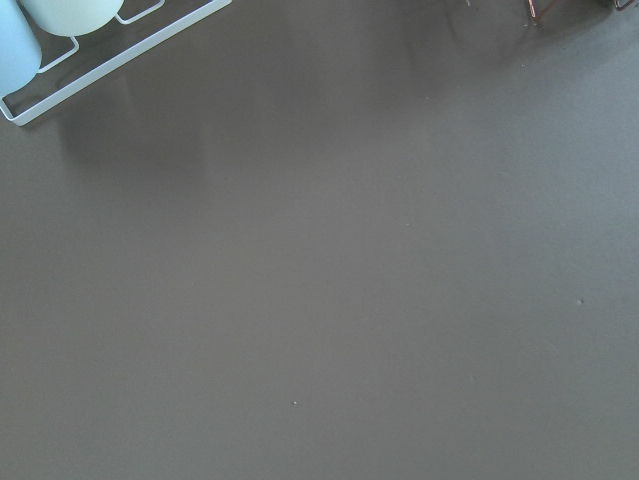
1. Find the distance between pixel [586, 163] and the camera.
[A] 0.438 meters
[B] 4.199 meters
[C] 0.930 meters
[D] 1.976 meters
A
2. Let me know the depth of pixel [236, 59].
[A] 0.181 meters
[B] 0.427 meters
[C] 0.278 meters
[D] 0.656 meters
B
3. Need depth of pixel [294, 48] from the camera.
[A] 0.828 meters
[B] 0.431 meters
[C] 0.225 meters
B
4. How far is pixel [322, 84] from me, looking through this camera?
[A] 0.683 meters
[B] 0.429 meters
B
